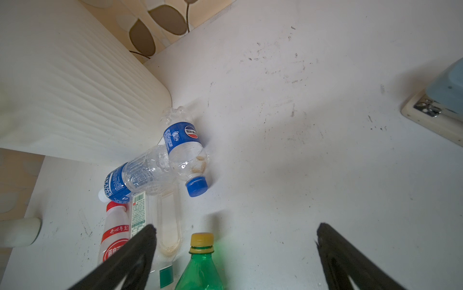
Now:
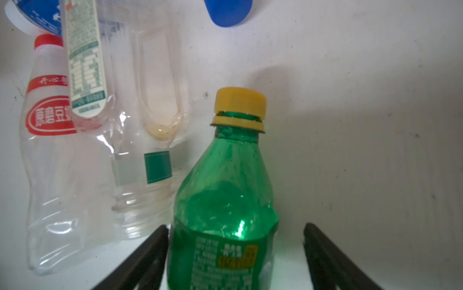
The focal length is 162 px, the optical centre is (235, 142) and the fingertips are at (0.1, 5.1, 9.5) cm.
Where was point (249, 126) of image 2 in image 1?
[206, 251]
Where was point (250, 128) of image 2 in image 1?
[207, 252]
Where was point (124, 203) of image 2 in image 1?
out of view
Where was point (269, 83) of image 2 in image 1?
[220, 219]
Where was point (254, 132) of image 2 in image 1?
[209, 253]
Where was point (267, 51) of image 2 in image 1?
[218, 202]
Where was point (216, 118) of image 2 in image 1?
[191, 250]
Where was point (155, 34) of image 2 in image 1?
[168, 194]
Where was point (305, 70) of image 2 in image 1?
[235, 211]
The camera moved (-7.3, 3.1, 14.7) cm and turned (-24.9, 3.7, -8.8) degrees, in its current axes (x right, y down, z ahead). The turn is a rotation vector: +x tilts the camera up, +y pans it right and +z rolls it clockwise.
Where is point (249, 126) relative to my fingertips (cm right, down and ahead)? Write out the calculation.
Match in image 1: (206, 251)
Lens distortion: small
Without the rotation = (206, 251) rotated by (24.9, -3.7, 8.8) degrees = (191, 163)
Shift in x = 191 - 249 = -58 px
Pixels from centre = 191 - 235 = -44 px
Depth = (focal length × move right - pixels from centre × move ahead) / shift = (162 × (-7.3) - (-44) × 14.7) / (-58) = (-1182.6 - (-646.8)) / (-58) = -535.8 / (-58) = 9.2 cm
Right of the camera = (x - centre x) × depth / focal length = (249 - 235) × 9.2 / 162 = 0.8 cm
Down from the camera = (y - centre y) × depth / focal length = (126 - 142) × 9.2 / 162 = -0.9 cm
Offset = (right, down, depth) - fingertips = (0.8, -0.9, 9.2) - (0.1, 5.1, 9.5) = (0.7, -6.0, -0.3) cm
If I closed now, would that point be between the fingertips? no
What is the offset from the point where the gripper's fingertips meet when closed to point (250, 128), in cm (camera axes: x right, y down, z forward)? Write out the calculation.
Match in image 1: (207, 252)
Lens distortion: small
Without the rotation = (207, 252) rotated by (24.9, -3.7, 8.8) degrees = (192, 164)
Shift in x = 192 - 250 = -58 px
Pixels from centre = 192 - 235 = -43 px
Depth = (focal length × move right - pixels from centre × move ahead) / shift = (162 × (-7.3) - (-43) × 14.7) / (-58) = (-1182.6 - (-632.1)) / (-58) = -550.5 / (-58) = 9.5 cm
Right of the camera = (x - centre x) × depth / focal length = (250 - 235) × 9.5 / 162 = 0.9 cm
Down from the camera = (y - centre y) × depth / focal length = (128 - 142) × 9.5 / 162 = -0.8 cm
Offset = (right, down, depth) - fingertips = (0.9, -0.8, 9.5) - (0.1, 5.1, 9.5) = (0.8, -5.9, 0.0) cm
If I closed now, would that point be between the fingertips? no
